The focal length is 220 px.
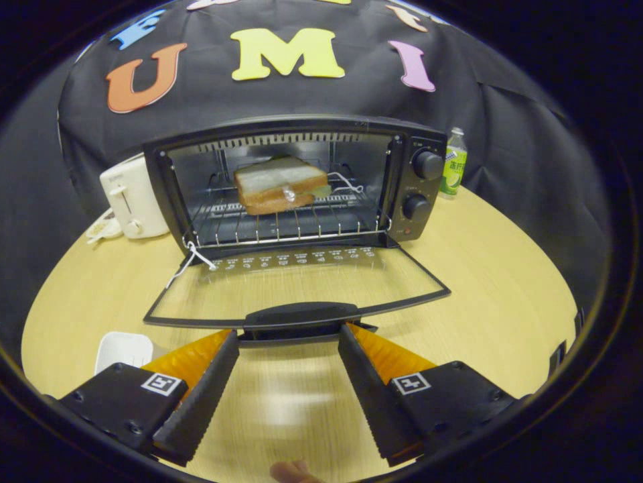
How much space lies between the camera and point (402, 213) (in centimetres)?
26.6

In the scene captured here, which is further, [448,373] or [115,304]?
[115,304]

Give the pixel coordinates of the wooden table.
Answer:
(491, 282)

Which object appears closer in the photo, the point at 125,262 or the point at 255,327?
the point at 255,327

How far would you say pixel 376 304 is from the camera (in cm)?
23.8

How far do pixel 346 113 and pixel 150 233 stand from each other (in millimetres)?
632

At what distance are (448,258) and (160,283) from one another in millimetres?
435

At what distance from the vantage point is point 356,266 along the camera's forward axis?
11.49 inches

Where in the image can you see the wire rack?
(284, 225)

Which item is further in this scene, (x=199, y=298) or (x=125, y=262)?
(x=125, y=262)

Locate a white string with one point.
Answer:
(188, 261)

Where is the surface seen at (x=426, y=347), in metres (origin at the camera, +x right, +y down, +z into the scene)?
(0.116, 0.123, 0.186)

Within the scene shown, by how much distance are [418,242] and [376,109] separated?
1.751 feet

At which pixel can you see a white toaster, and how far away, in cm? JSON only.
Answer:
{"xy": [132, 196], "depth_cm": 24.8}

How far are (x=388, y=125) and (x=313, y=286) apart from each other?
22.4 centimetres

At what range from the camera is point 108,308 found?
0.179 metres

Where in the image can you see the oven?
[298,184]

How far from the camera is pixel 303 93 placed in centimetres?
50.0

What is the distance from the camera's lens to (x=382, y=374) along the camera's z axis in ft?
0.274

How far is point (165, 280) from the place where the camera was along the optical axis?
0.245m

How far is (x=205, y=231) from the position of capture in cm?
27.3

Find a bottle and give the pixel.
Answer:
[453, 163]

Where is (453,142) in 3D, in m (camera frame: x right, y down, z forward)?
(0.307, -0.254, 0.379)
